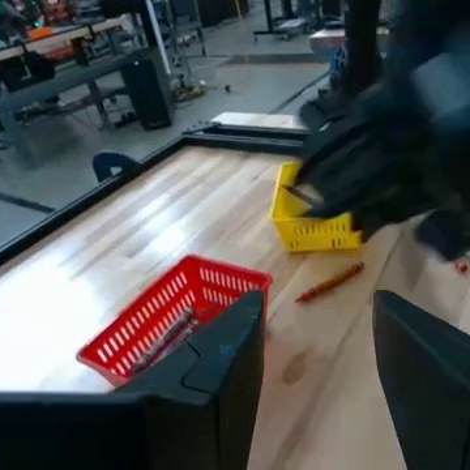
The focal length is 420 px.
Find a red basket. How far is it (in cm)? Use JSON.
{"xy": [201, 285], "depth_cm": 45.9}
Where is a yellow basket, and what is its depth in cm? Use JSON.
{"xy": [310, 235], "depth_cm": 49.9}
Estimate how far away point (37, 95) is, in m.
3.301
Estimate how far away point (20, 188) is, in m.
3.101
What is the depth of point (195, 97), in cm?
440.2
